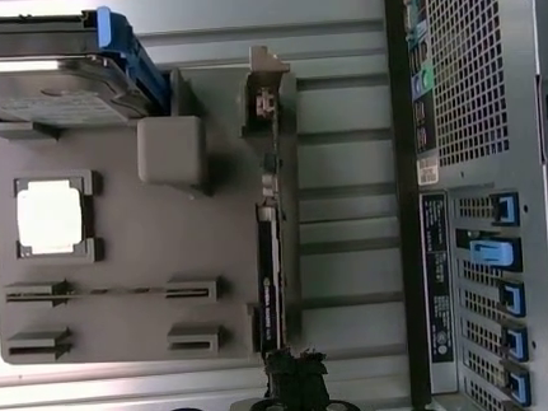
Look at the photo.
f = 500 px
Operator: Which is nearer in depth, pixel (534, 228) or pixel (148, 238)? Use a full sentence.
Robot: Between pixel (534, 228) and pixel (148, 238), the lens is nearest to pixel (534, 228).
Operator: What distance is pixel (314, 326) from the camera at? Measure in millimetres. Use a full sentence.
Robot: In this image, the depth of pixel (314, 326) is roughly 368 mm.
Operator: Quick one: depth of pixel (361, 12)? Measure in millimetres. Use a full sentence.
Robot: Relative to the camera, pixel (361, 12) sits at a depth of 370 mm.
